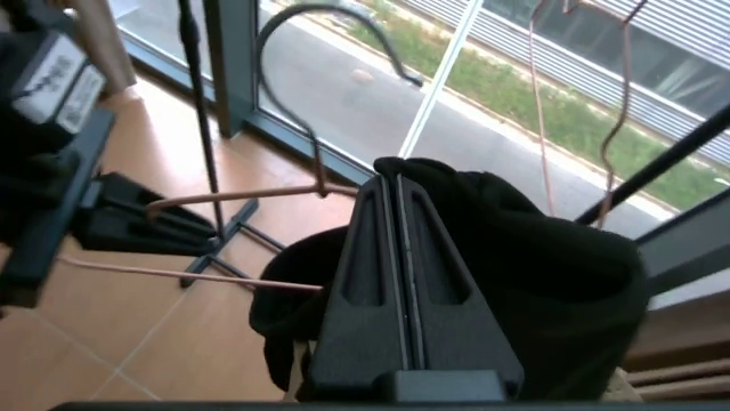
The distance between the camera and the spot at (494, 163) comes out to 120.4 cm.
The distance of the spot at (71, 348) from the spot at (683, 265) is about 162.0 cm.
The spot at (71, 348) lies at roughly 100.5 cm from the camera.
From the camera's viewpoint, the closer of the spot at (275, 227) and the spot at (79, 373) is the spot at (79, 373).
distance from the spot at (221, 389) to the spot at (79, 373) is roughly 37.7 cm
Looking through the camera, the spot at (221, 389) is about 104.4 cm away.
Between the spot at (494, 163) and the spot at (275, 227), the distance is 80.9 cm.
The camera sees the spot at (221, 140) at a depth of 152.6 cm.
